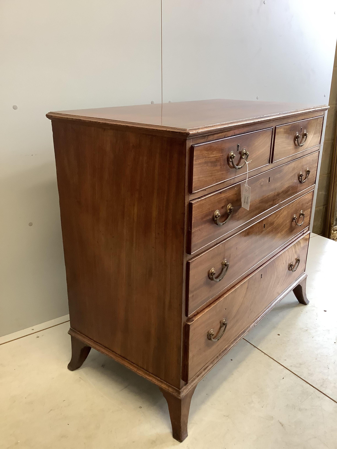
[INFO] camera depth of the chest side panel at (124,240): 6.2 feet.
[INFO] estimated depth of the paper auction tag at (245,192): 6.3 feet.
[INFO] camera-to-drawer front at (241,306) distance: 7.0 feet.
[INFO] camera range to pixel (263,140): 6.5 feet.
